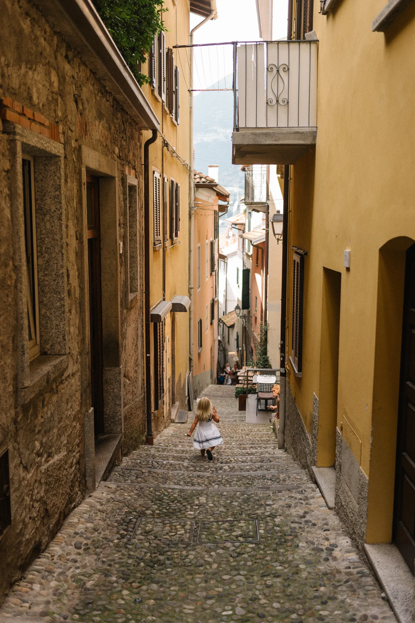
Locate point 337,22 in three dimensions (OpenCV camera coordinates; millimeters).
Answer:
(1228, -2740, 5453)

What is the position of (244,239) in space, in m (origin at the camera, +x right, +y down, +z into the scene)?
(2.04, -3.98, 31.73)

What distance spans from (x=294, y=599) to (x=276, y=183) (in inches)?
586

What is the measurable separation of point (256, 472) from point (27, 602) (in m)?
4.05

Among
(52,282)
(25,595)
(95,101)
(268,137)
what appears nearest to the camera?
(25,595)

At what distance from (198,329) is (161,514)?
1530cm

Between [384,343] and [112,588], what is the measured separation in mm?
2459

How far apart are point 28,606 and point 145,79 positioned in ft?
20.2

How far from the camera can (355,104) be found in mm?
4625

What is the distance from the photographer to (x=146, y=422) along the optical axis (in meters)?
8.88

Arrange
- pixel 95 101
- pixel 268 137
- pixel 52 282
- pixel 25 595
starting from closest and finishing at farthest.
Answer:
1. pixel 25 595
2. pixel 52 282
3. pixel 95 101
4. pixel 268 137

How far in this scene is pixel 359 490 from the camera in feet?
13.8

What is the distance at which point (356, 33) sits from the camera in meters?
4.63

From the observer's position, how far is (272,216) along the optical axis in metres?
12.1

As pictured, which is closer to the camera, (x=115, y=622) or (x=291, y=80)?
(x=115, y=622)

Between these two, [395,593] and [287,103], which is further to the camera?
[287,103]

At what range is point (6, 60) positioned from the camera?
10.7ft

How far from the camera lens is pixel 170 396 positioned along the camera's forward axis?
12906 mm

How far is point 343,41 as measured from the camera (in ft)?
17.0

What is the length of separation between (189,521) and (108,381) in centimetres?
230

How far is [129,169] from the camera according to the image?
25.1 feet

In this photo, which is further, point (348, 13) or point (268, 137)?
point (268, 137)

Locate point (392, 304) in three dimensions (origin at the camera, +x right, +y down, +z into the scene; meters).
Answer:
(1.25, -0.04, 3.88)
